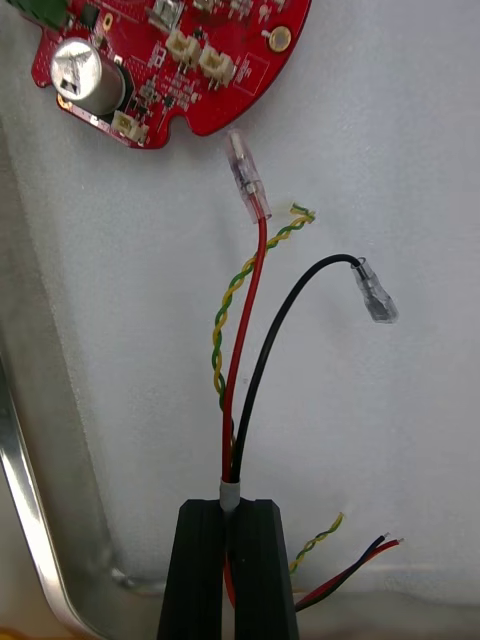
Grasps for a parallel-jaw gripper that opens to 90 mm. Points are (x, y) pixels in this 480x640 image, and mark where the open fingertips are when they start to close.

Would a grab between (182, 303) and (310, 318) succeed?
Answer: Yes

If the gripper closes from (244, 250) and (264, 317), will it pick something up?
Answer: No

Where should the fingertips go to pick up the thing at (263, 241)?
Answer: [[219, 277], [289, 292]]

